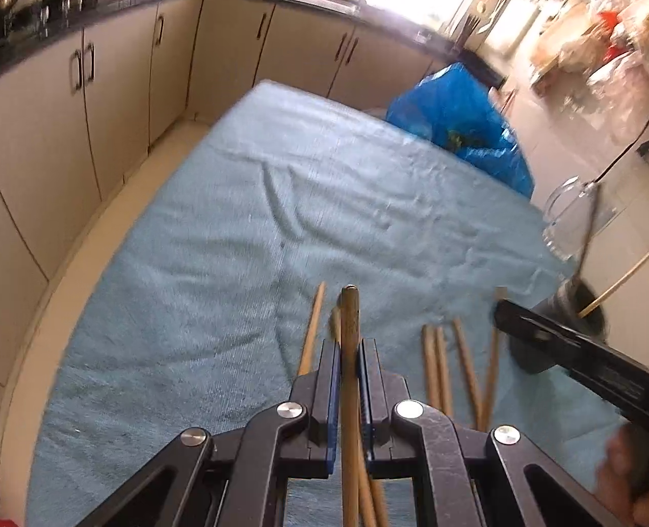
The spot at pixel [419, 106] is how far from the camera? Roughly 0.663m
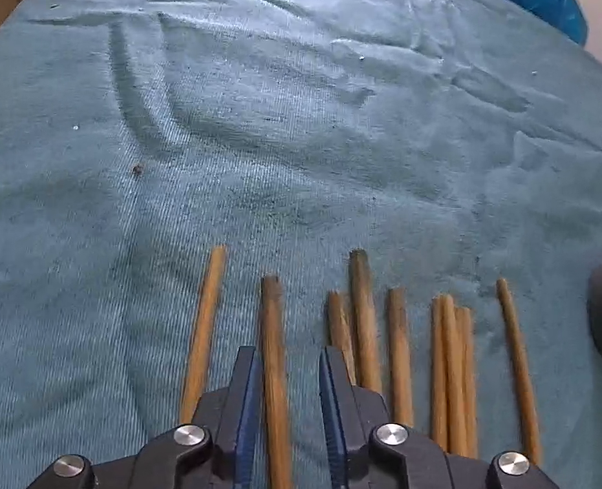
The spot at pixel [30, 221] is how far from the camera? Roughly 0.141m
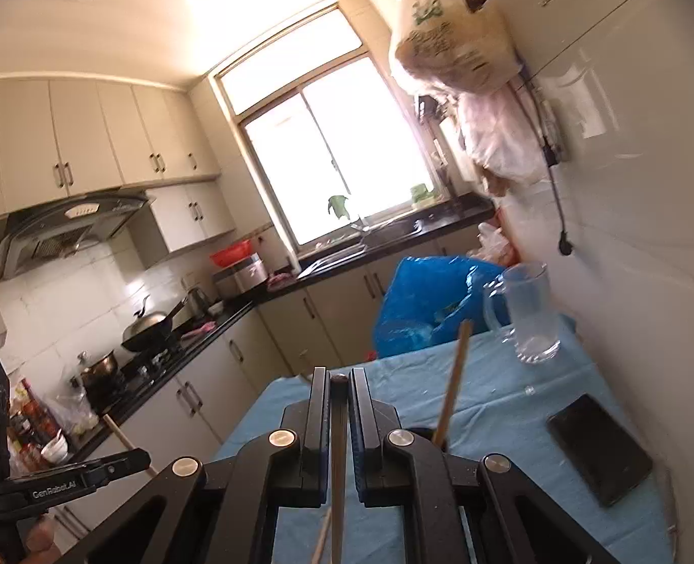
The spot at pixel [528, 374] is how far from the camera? Roughly 0.420m
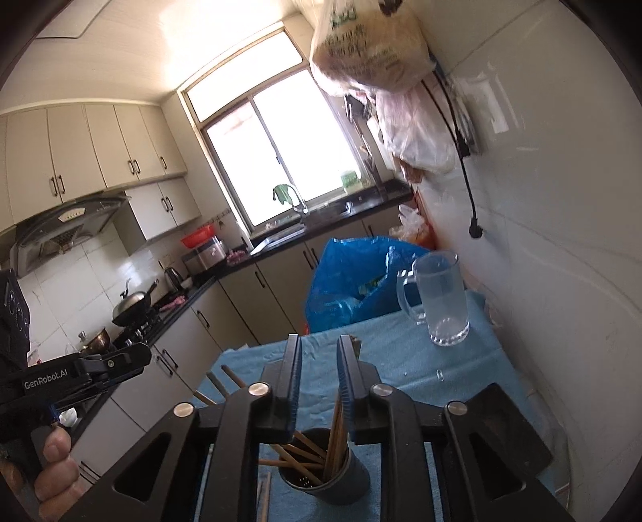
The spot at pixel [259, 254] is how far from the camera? Roughly 1.584m
